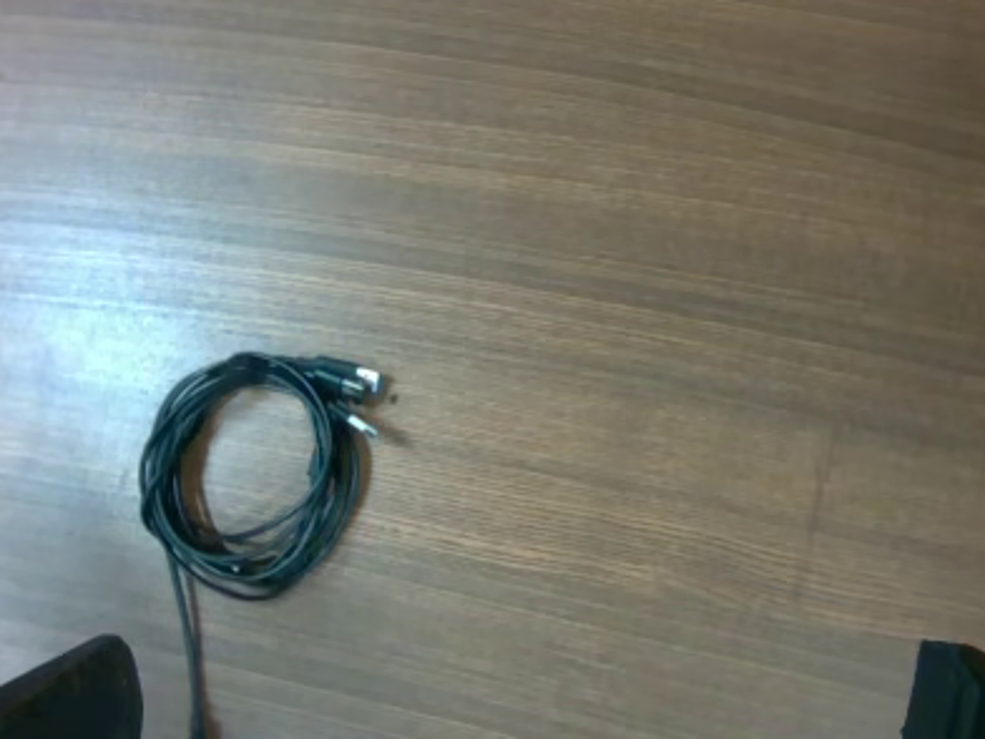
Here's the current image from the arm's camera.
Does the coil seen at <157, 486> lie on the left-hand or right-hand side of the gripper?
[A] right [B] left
B
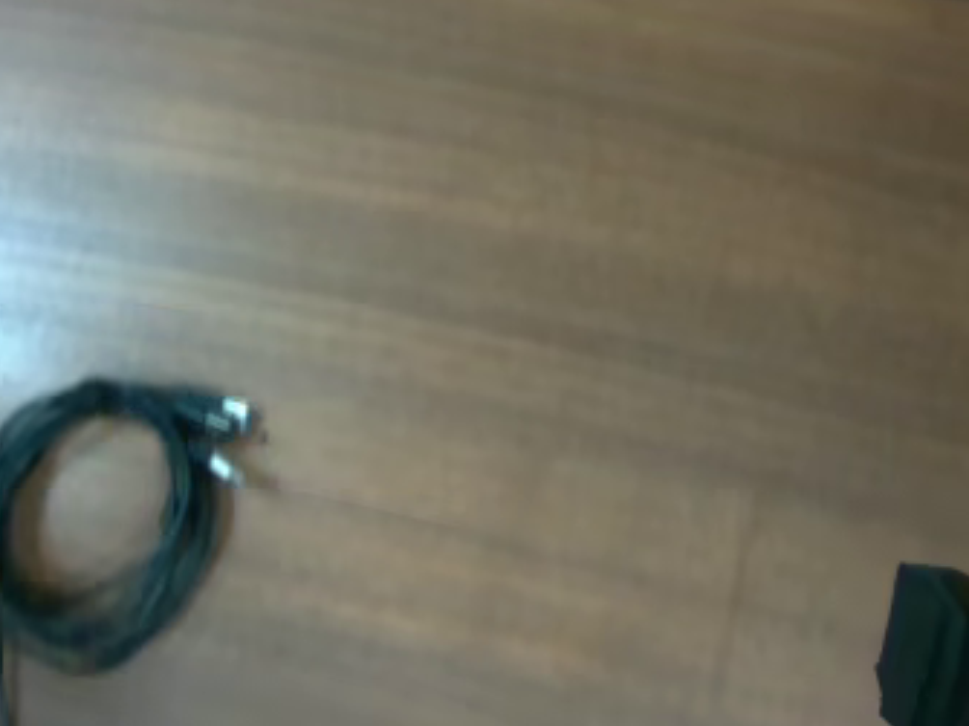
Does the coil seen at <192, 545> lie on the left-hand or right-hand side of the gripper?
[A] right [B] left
B
